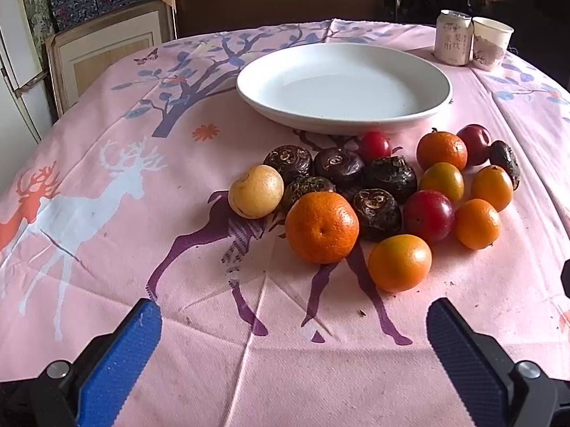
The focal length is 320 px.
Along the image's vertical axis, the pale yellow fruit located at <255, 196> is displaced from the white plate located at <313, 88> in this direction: down.
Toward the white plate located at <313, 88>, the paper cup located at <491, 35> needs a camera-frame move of 0.293 m to the left, 0.125 m down and 0.003 m forward.
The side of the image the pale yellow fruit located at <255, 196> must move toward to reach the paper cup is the right.
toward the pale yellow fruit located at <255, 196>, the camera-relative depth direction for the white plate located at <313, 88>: closer
